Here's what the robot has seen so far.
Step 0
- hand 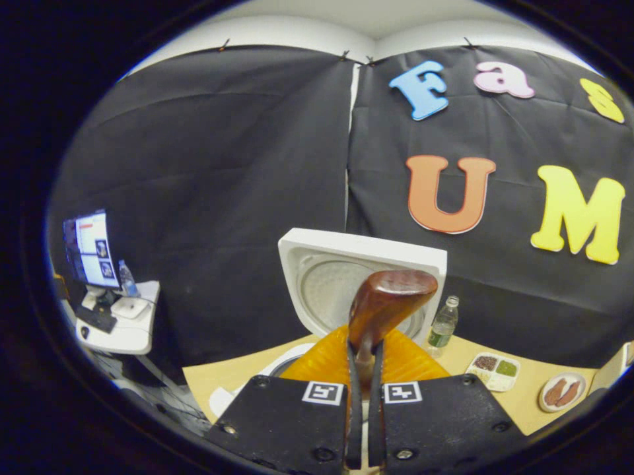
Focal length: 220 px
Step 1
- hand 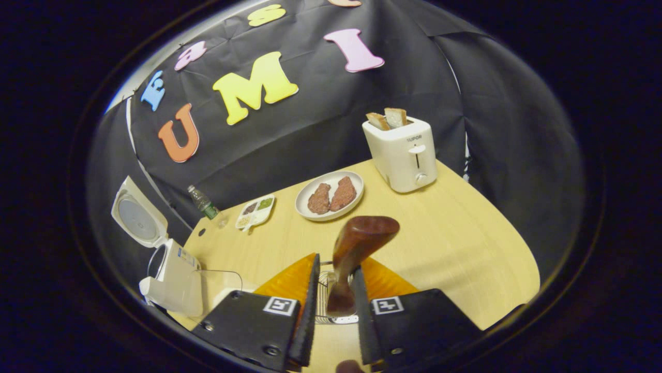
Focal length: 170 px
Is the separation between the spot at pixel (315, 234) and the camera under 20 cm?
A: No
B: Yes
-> A
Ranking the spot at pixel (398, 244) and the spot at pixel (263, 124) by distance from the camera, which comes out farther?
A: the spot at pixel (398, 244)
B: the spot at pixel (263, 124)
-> B
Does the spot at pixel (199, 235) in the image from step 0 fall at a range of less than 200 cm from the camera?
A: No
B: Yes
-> B
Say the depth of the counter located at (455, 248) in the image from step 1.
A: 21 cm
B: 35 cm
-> A
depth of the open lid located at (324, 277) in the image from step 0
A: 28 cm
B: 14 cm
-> A
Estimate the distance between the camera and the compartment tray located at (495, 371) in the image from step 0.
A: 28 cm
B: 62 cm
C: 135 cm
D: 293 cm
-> A
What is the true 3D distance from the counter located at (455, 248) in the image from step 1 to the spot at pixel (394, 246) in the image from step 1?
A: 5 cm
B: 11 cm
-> B
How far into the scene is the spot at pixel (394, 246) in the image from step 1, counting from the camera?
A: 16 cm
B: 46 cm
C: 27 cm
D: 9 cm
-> C
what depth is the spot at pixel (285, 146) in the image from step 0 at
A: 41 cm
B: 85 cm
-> B
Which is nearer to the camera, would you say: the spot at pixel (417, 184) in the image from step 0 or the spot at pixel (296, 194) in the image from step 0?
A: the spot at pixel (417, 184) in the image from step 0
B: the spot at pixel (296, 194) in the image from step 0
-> A
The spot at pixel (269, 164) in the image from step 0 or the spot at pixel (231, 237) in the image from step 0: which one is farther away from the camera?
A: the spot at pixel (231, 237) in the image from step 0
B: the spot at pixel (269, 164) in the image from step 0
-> A
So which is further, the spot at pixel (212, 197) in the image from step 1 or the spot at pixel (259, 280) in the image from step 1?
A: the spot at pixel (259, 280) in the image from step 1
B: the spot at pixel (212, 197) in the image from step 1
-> B
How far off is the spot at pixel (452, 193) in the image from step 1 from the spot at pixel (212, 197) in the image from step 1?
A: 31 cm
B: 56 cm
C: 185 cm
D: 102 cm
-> D
